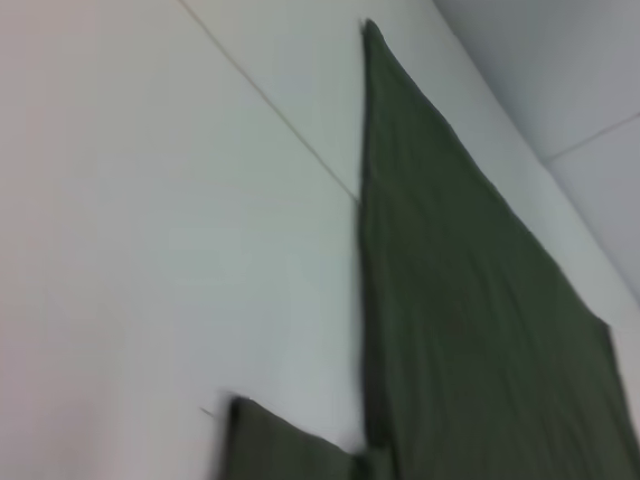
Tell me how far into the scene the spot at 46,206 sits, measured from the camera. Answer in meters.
Somewhere near 0.228 m.

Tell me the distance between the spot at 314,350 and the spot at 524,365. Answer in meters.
approx 0.300 m

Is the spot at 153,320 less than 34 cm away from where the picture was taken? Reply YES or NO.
YES.

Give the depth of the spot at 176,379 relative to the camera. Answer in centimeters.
It's about 24.2 cm away.

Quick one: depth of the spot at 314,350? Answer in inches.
That's 12.8 in.

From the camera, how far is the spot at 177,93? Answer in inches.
I'd estimate 12.8 in.

